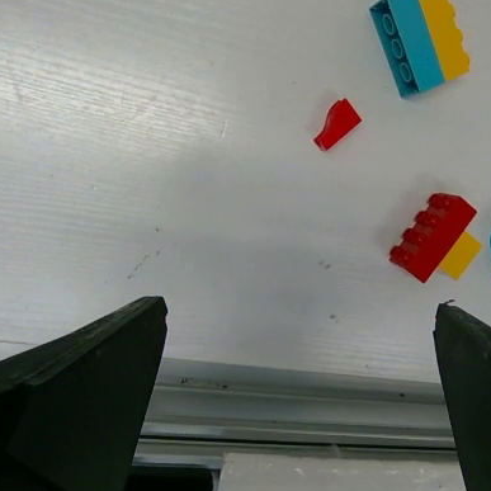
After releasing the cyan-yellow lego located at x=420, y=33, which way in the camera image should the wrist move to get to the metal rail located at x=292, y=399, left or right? Left.
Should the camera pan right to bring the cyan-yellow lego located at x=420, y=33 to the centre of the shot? Yes.
